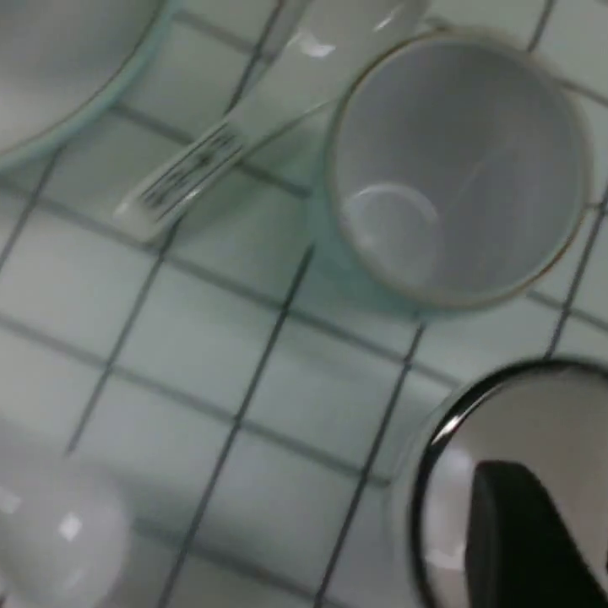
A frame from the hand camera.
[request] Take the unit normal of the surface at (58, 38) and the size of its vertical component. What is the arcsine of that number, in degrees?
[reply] 75
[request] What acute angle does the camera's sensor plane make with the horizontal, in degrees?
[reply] 13
